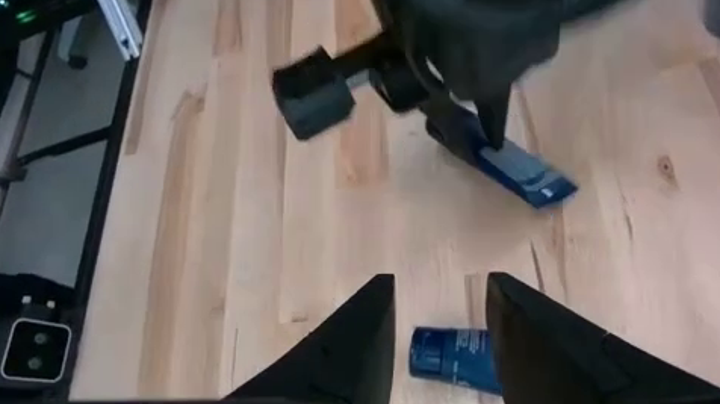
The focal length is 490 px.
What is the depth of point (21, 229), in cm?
190.3
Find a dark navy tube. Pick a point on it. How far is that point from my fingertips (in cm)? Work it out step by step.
Where the fingertips would meet: at (450, 300), depth ~ 10.9 cm
Dark navy tube: at (451, 353), depth ~ 26.2 cm
Forward = object depth - fingertip depth = 26.2 - 10.9 = 15.3 cm
Right of the fingertips ~ 1.6 cm
Down from the fingertips ~ 5.4 cm
Distance = sqrt(forward**2 + right**2 + down**2) = sqrt(15.3**2 + 1.6**2 + 5.4**2) = 16.3 cm
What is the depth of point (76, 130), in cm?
202.5
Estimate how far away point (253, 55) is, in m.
0.457
